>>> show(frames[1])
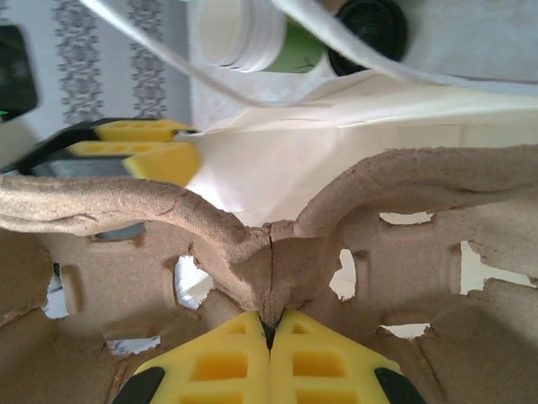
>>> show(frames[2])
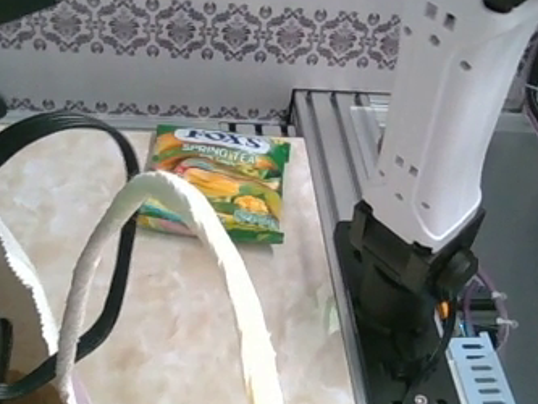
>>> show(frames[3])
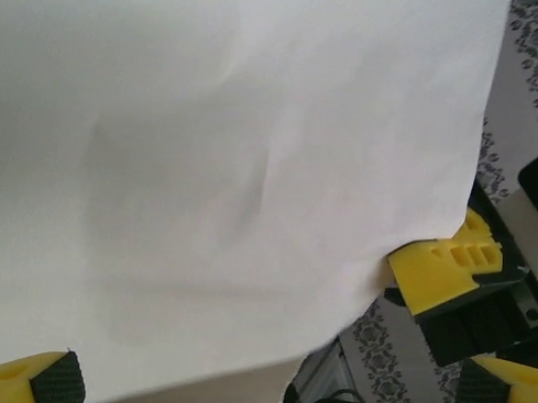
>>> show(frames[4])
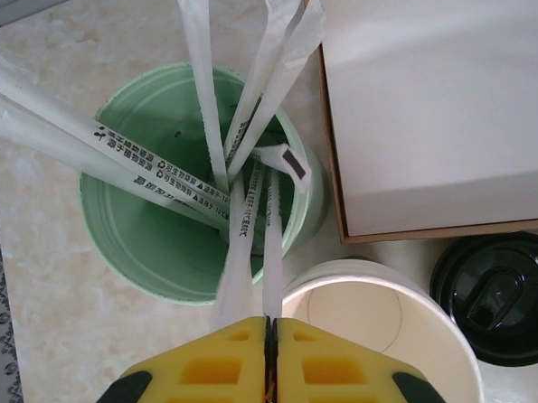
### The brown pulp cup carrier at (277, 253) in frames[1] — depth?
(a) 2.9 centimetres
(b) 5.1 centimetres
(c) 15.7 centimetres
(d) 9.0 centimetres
d

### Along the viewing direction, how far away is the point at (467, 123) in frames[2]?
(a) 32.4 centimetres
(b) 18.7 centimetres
a

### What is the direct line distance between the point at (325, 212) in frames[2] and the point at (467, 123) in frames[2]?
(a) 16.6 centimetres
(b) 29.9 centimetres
b

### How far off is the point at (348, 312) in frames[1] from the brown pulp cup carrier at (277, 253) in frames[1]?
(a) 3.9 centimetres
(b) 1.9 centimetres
a

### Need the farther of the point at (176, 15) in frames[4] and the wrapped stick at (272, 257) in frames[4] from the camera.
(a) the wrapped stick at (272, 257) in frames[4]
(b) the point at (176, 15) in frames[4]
b

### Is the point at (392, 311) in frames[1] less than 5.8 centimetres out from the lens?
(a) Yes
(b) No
b

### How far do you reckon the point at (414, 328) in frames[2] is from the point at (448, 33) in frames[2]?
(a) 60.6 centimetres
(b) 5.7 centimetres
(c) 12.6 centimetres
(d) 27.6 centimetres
d

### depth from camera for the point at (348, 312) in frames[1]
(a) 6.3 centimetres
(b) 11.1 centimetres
b

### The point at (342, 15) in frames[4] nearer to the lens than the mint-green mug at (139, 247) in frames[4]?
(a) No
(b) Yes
a

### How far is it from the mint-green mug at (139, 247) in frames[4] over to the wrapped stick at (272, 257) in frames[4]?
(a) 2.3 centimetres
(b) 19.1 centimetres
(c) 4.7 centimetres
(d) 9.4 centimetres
d

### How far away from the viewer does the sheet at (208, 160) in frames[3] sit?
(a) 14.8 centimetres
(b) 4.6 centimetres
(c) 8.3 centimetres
a

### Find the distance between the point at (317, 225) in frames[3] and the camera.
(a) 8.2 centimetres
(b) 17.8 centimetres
b

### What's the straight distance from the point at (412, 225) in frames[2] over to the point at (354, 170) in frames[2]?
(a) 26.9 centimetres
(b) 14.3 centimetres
a

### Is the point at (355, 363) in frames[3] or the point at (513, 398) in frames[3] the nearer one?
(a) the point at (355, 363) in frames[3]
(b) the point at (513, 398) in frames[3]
b

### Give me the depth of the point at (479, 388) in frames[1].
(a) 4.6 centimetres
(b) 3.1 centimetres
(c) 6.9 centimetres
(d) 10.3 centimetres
d

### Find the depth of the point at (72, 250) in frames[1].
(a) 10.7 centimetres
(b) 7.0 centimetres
a

